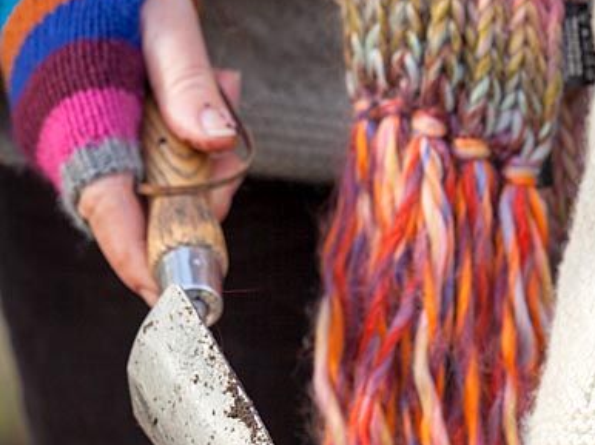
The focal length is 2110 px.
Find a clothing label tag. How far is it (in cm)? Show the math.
Position in the image: (578, 46)
Edge pixels: (577, 2), (581, 86)
Size in the image = sqrt((581 - 577)**2 + (86 - 2)**2) = 84 px
Actual size ~ 3.5 cm
Depth = focal length * actual size / size in the image = 2110 * 3.5 / 84 = 87.9 cm
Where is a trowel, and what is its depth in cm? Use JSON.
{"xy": [211, 396], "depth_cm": 78.0}
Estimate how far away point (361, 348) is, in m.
0.865
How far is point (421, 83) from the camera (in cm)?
84.0
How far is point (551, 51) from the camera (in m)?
0.847
